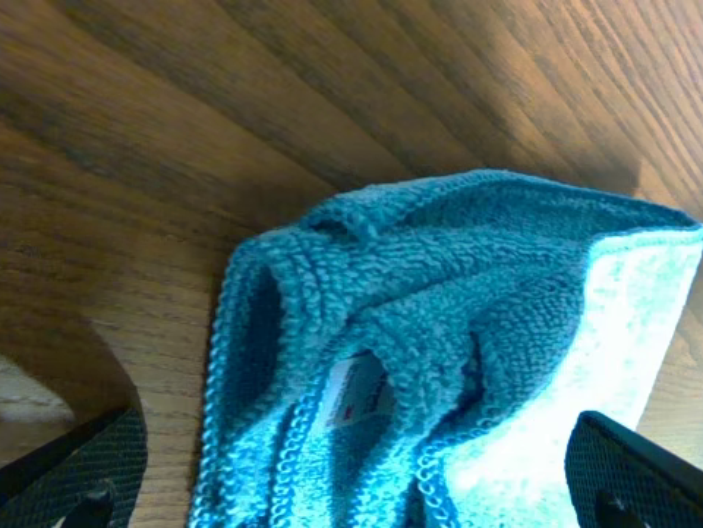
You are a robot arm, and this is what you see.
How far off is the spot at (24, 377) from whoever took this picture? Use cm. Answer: 8.4
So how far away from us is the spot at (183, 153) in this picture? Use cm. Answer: 8.9
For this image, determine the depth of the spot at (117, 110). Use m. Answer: 0.081
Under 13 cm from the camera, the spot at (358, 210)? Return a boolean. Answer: true
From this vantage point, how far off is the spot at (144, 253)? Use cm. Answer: 9.0
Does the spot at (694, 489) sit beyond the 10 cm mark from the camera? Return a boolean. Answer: false
